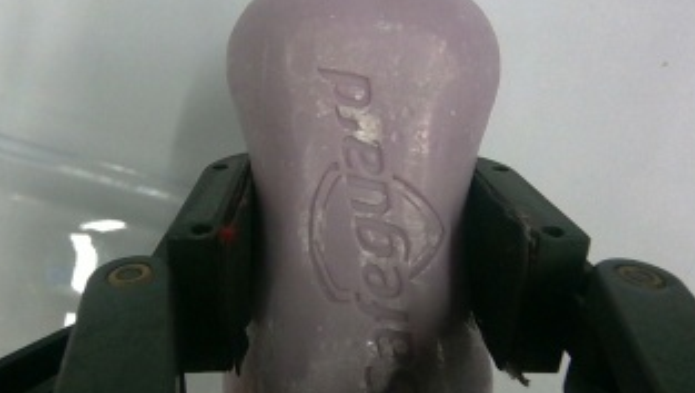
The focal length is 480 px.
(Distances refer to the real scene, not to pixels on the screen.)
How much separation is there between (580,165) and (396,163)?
0.100m

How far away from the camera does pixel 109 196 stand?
138mm

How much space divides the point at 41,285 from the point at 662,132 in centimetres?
19.1

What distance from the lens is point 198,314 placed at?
0.070 m

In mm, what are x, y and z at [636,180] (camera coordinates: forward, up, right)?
(149, 5, 85)

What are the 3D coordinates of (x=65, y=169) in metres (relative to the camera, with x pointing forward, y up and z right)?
(0.136, 0.008, -0.083)

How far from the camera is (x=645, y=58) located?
143 mm

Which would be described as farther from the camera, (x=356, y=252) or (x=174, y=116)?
(x=174, y=116)

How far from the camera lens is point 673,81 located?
0.145 metres

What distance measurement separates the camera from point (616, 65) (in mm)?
143

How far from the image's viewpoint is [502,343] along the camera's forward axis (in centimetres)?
7.6

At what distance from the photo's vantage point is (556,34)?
0.140 meters

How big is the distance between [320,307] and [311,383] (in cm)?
1.1

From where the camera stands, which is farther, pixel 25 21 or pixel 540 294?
pixel 25 21

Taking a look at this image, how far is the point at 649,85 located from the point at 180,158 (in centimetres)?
13.8

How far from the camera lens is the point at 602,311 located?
0.217 ft

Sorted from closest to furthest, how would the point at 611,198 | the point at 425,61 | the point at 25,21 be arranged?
1. the point at 425,61
2. the point at 25,21
3. the point at 611,198

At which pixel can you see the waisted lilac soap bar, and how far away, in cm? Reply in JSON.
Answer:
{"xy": [363, 187], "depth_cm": 6.7}
